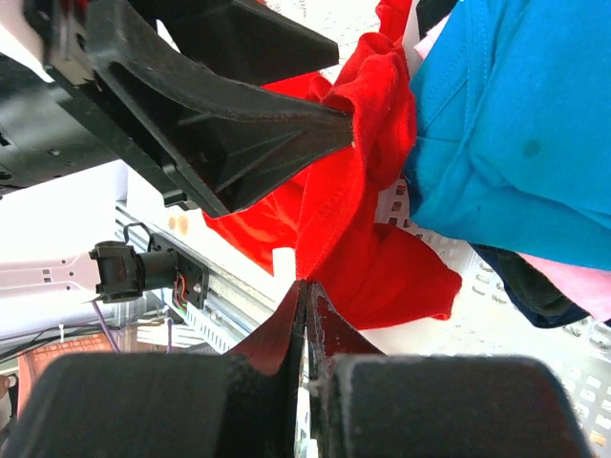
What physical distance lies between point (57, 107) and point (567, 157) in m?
0.193

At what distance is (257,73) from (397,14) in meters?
0.184

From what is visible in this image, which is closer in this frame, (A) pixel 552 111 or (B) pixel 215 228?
(A) pixel 552 111

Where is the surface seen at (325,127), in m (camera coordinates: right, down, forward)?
(0.007, -0.047, 0.166)

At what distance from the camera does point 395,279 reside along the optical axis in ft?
0.646

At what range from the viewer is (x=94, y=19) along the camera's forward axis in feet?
0.325

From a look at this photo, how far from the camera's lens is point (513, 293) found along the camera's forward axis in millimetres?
240

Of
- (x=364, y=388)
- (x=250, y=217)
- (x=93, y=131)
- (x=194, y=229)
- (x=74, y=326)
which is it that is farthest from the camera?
(x=74, y=326)

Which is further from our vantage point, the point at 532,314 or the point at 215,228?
the point at 215,228

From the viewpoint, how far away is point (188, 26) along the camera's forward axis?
0.550ft

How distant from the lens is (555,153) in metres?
0.145

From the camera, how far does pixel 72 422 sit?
0.030 metres

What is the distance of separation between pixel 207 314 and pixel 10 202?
46.3 cm

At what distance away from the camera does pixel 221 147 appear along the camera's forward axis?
15.9 centimetres

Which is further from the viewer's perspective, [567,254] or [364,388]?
[567,254]

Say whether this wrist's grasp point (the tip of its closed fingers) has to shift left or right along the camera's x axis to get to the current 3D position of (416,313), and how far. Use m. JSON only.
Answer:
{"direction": "right", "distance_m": 0.058}

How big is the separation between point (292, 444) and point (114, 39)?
0.104 m

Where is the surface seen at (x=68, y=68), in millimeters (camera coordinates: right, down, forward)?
(-70, -48, 107)

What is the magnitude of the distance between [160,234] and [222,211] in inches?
22.05

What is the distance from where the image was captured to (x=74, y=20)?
0.109 metres

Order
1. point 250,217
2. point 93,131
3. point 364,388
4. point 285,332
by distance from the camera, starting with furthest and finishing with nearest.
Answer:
point 250,217, point 93,131, point 285,332, point 364,388

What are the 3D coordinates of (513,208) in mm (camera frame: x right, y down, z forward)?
(89, -11, 161)

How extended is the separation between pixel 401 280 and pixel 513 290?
7.3cm

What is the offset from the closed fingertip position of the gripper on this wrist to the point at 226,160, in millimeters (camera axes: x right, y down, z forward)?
(-35, -50, 15)

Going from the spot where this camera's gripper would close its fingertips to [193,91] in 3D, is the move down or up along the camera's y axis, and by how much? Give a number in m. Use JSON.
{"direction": "up", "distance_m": 0.064}

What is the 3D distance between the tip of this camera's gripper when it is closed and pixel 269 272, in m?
0.317

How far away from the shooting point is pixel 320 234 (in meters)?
0.158
